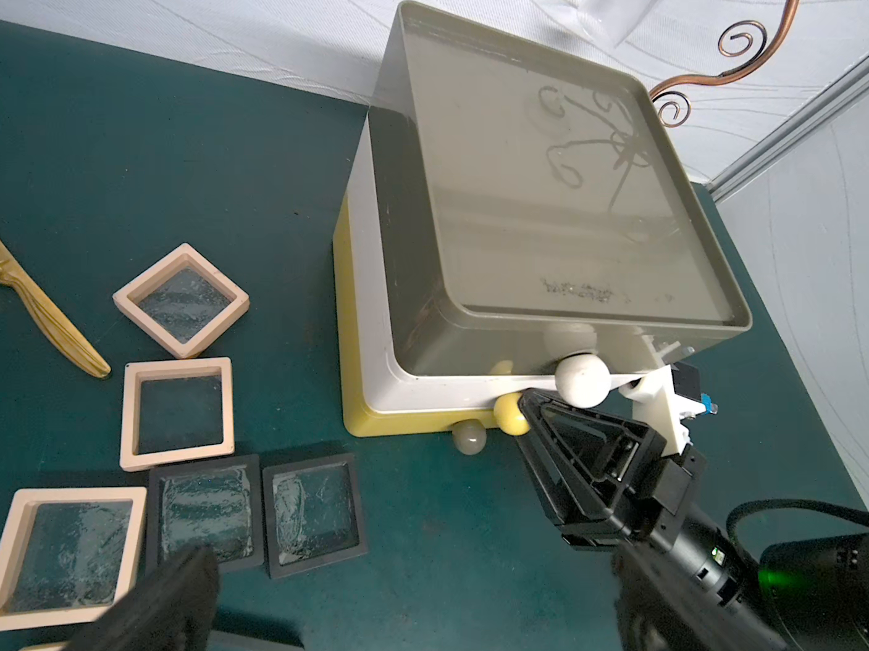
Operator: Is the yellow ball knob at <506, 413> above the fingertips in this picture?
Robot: Yes.
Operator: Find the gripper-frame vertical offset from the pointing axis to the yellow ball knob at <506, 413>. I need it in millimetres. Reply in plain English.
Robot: The TCP, moving up or down in the gripper's frame to center on the yellow ball knob at <506, 413>, needs to go 76mm down.
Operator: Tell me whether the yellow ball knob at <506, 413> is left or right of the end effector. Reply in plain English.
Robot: The lateral correction needed for the yellow ball knob at <506, 413> is to the right.
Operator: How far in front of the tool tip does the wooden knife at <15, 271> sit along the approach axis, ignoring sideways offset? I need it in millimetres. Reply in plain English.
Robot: The fingertips would draw even with the wooden knife at <15, 271> after a forward move of 230mm.
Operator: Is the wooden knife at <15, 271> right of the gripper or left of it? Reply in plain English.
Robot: To line up with the wooden knife at <15, 271>, the gripper must shift left.
